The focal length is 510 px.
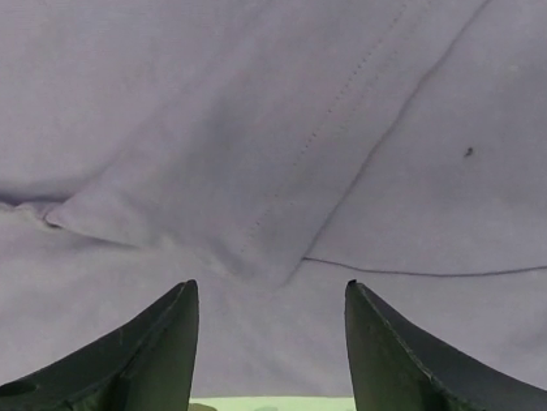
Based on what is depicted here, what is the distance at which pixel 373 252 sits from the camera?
0.198 metres

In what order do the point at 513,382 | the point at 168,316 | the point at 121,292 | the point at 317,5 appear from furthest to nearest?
the point at 121,292
the point at 317,5
the point at 168,316
the point at 513,382

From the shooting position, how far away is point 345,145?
18.4 centimetres

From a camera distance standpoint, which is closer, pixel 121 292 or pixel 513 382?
pixel 513 382

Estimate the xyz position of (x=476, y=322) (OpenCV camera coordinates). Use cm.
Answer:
(8.2, 4.7, 20.3)

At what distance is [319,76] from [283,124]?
21mm

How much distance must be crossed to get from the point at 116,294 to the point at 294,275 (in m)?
0.078

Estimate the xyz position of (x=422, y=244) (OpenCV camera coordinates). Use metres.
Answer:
(0.057, 0.015, 0.194)

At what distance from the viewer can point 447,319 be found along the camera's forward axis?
204mm

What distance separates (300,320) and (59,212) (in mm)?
108

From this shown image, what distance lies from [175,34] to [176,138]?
36 millimetres

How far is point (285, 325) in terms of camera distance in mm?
215

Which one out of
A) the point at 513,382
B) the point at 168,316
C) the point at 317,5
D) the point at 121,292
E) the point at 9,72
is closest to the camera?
the point at 513,382

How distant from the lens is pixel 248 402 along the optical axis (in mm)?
233

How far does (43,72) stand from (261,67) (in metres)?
0.080

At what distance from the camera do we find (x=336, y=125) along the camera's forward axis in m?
0.182

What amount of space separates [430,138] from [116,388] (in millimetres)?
140

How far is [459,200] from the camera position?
7.34 inches

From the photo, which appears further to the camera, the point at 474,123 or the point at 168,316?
the point at 474,123

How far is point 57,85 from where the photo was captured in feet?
0.618

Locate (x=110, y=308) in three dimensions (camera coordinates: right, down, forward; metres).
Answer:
(-0.072, 0.045, 0.222)

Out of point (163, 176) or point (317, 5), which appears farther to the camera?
point (163, 176)

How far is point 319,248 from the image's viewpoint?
0.200 metres
